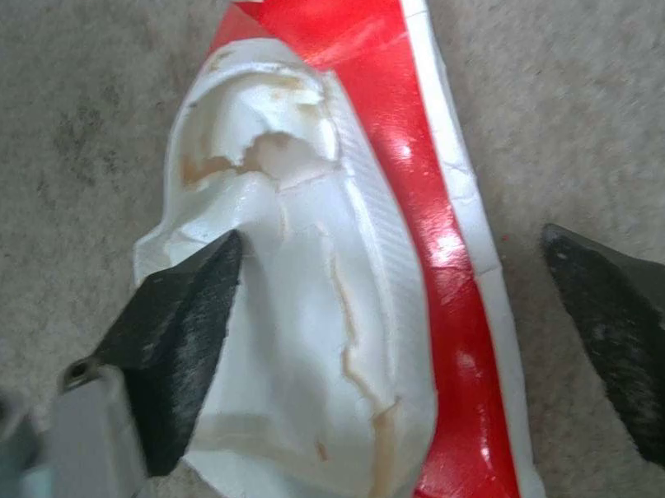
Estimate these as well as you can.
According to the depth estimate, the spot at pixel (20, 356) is 15 cm from the camera.
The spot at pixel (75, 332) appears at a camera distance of 14 cm.
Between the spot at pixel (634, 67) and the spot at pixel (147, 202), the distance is 16 cm.
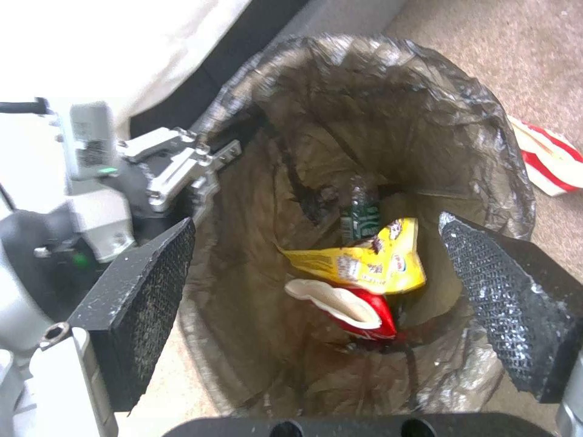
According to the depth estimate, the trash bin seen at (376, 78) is 25 cm from the camera.
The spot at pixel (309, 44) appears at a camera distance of 25 cm.
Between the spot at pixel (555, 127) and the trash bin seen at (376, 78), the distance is 46 cm.
